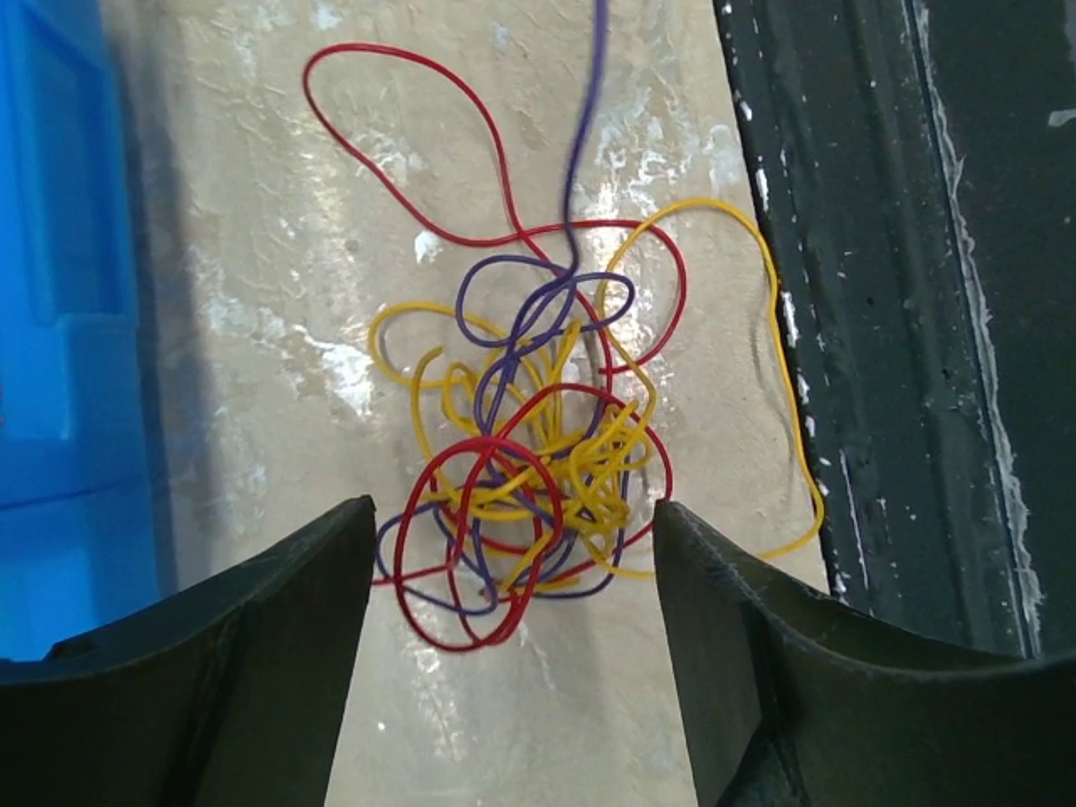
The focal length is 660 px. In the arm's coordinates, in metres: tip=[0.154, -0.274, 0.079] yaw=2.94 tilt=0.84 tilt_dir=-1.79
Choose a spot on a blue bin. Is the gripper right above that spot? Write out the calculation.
Blue bin: pixel (76, 522)
Where the gripper would land: (515, 491)
Gap right in the picture ≈ -0.100 m
Gap up in the picture ≈ -0.003 m
Picture right, in the arm's axes = (cos(yaw), sin(yaw)) = (cos(2.94), sin(2.94)) = (-0.980, 0.200)
Picture up, in the arm's axes = (-sin(yaw), cos(yaw)) = (-0.200, -0.980)
Move = gap right * picture right + gap up * picture up = -0.100 * (-0.980, 0.200) + (-0.003) * (-0.200, -0.980) = (0.099, -0.017) m
Goal = tip + move = (0.154, -0.274) + (0.099, -0.017) = (0.253, -0.291) m
Length of the move = sqrt(0.099^2 + (-0.017)^2) = 0.100 m
Lined up (within 0.02 m)? 0.100 >= 0.02, so no
